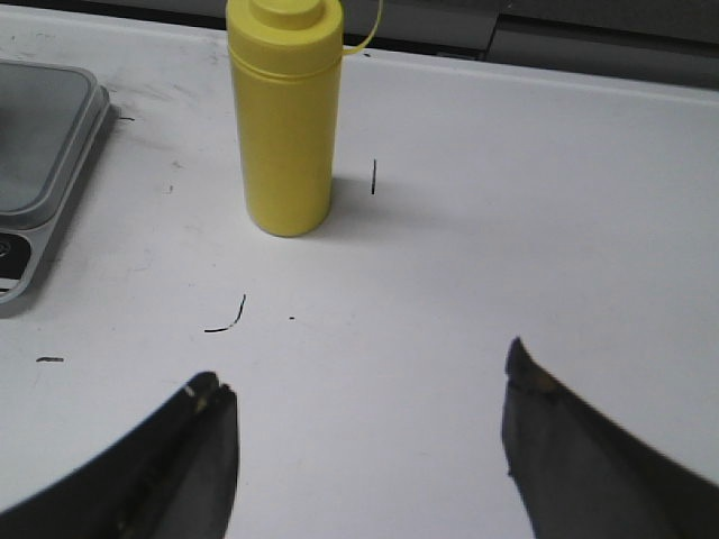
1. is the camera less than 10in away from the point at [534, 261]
nope
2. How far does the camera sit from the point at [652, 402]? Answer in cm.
about 36cm
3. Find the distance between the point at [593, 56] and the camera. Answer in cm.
about 54cm
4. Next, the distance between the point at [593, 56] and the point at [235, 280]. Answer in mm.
about 408mm
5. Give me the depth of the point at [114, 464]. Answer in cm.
about 8cm
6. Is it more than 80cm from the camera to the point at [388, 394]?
nope
